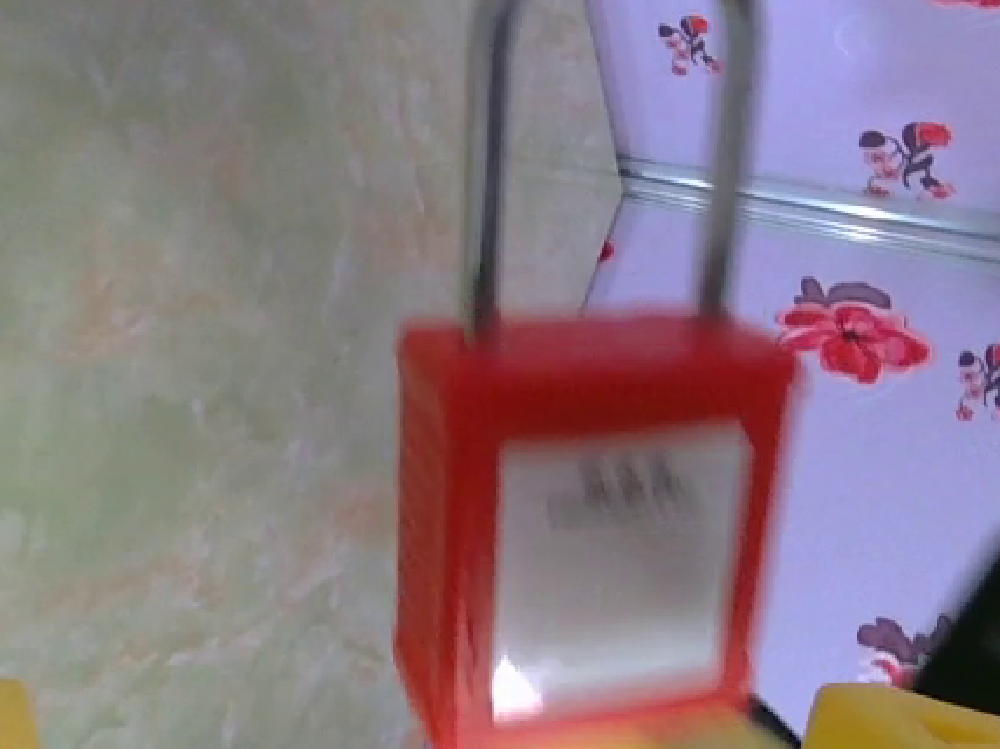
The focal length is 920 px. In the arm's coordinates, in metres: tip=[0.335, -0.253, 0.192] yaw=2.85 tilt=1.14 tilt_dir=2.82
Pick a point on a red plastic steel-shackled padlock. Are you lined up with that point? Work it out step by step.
Red plastic steel-shackled padlock: pixel (586, 464)
Going straight down, the gripper lands at: (418, 670)
Gap right in the image ≈ 0.013 m
Gap up in the image ≈ 0.022 m
Image right, in the arm's axes = (cos(yaw), sin(yaw)) = (cos(2.85), sin(2.85)) = (-0.958, 0.287)
Image up, in the arm's axes = (-sin(yaw), cos(yaw)) = (-0.287, -0.958)
Move = gap right × image right + gap up × image up = 0.013 × (-0.958, 0.287) + 0.022 × (-0.287, -0.958) = (-0.019, -0.017) m
Target = tip + move = (0.335, -0.253) + (-0.019, -0.017) = (0.316, -0.270) m
Length of the move = √((-0.019)² + (-0.017)²) = 0.025 m
Lined up (within 0.02 m)? 0.025 ≥ 0.02, so no
